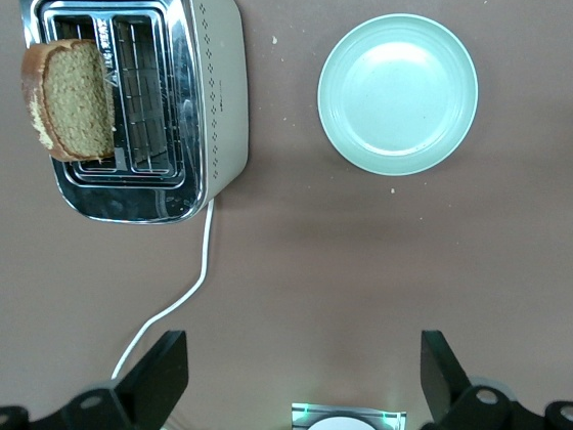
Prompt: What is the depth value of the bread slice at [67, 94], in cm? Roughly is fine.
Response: 33 cm.

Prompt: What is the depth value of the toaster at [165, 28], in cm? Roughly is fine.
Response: 33 cm.

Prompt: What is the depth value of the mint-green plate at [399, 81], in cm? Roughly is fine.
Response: 50 cm.

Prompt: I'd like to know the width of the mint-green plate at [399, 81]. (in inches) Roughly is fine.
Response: 8 in.

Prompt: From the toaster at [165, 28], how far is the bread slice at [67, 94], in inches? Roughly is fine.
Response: 4 in.

